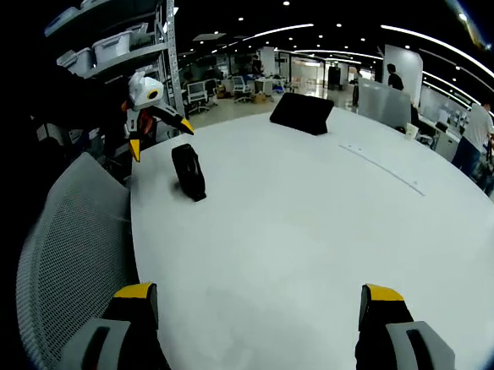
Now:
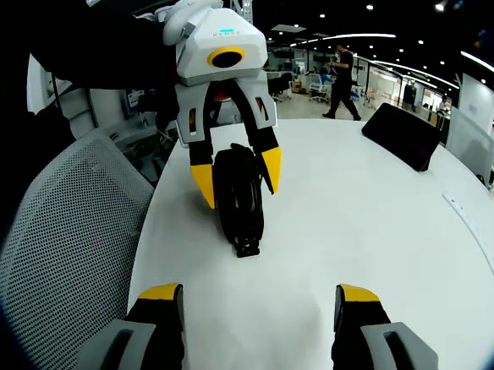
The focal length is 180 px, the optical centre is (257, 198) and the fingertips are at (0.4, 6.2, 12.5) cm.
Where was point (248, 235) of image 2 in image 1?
[198, 190]
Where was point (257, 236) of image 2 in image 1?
[202, 187]
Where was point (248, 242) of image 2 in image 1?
[199, 193]
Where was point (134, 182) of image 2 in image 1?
[113, 186]
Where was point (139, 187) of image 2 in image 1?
[118, 189]
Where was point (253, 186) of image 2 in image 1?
[194, 159]
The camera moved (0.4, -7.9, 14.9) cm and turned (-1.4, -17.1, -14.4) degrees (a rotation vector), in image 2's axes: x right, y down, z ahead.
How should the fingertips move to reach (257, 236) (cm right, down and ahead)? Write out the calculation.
Same point in image 1: (202, 187)
Lens distortion: small
Without the rotation = (202, 187) rotated by (1.4, 17.1, 14.4) degrees = (262, 177)
Shift in y = 177 − 236 = -59 px
Pixels from centre = 177 − 198 = -21 px
Depth = (focal length × move down − pixels from centre × move ahead) / shift = (180 × (-7.9) − (-21) × 14.9) / (-59) = (-1422 − (-312.9)) / (-59) = -1109.1 / (-59) = 18.8 cm
Right of the camera = (x − centre x) × depth / focal length = (257 − 257) × 18.8 / 180 = 0.0 cm
Down from the camera = (y − centre y) × depth / focal length = (236 − 198) × 18.8 / 180 = 4.0 cm
From the fingertips = (right, down, depth) − fingertips = (0.0, 4.0, 18.8) − (0.4, 6.2, 12.5) = (-0.4, -2.2, 6.3) cm
Between the fingers? no
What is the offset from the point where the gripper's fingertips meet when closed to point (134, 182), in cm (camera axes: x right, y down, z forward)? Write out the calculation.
Same point in image 1: (113, 186)
Lens distortion: too large to triangulate
Depth ≈ 25.7 cm
Right of the camera ≈ -21.4 cm
Down from the camera ≈ -2.8 cm
From the fingertips = (right, down, depth) − fingertips = (-21.4, -2.8, 25.7) − (0.4, 6.2, 12.5) = (-21.8, -9.0, 13.2) cm
Between the fingers? no
